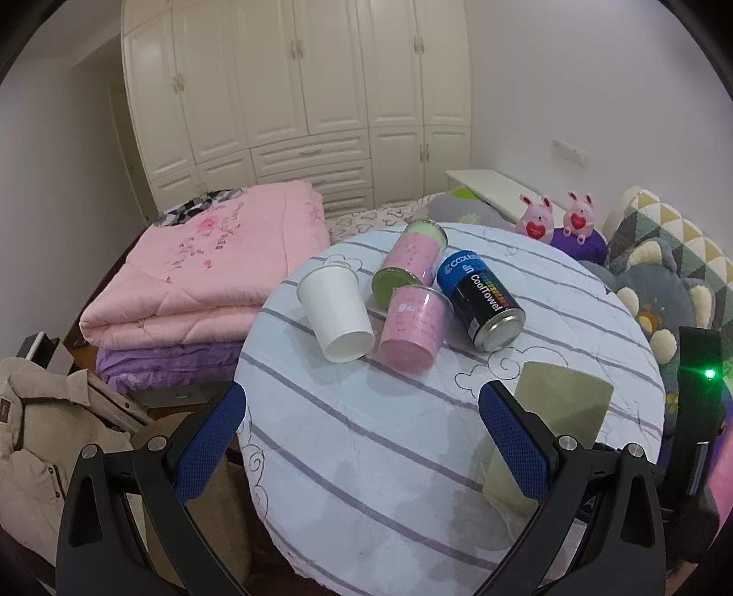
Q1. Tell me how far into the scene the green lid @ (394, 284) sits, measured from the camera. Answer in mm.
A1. 309 millimeters

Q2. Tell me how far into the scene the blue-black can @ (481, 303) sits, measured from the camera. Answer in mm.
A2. 262 millimeters

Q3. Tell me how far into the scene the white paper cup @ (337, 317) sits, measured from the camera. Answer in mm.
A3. 265 millimeters

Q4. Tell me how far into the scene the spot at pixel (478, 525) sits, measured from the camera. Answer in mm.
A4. 149 millimeters

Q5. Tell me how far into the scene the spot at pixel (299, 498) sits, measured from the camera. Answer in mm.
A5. 180 millimeters

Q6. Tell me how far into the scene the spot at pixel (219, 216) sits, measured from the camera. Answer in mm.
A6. 1044 millimeters

